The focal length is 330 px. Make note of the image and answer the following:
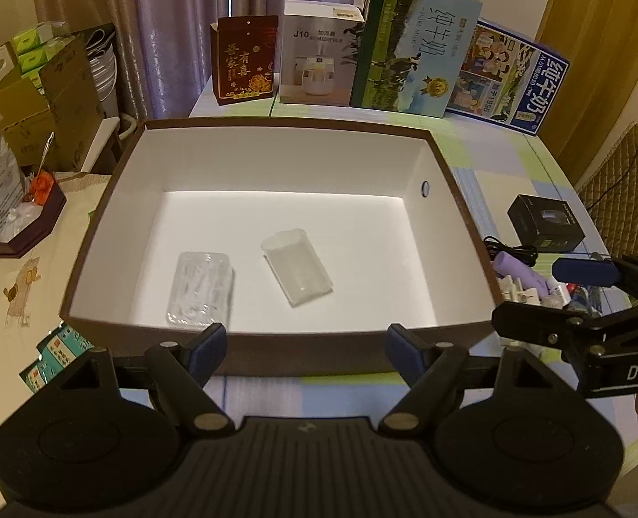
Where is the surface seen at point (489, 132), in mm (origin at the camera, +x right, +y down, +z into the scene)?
(377, -274, 605)

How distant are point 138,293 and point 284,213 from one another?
20.1cm

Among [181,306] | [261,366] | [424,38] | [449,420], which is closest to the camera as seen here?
[449,420]

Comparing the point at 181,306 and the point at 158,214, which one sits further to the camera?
the point at 158,214

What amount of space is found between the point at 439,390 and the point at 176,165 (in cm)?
38.9

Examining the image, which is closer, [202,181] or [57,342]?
[202,181]

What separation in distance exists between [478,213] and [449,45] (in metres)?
0.312

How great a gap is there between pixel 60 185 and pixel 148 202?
71.5cm

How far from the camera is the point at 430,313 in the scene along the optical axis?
1.145 ft

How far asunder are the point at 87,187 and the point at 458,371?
99.3 cm

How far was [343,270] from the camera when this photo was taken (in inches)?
14.53

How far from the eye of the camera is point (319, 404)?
282 millimetres

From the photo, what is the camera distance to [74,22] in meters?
0.914

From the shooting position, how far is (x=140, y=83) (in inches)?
47.85

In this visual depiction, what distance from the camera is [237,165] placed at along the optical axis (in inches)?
14.94

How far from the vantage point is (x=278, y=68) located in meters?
0.553

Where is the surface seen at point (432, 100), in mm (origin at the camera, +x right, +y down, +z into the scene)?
(227, -313, 563)

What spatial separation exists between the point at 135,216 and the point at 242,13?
123.5 centimetres

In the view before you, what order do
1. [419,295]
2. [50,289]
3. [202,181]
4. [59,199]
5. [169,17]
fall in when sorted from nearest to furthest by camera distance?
1. [419,295]
2. [202,181]
3. [50,289]
4. [59,199]
5. [169,17]

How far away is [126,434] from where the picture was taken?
0.050 meters

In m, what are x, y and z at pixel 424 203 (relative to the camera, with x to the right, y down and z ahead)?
(0.129, -0.067, 0.379)

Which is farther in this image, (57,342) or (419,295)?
(57,342)

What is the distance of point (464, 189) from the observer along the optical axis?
0.481m
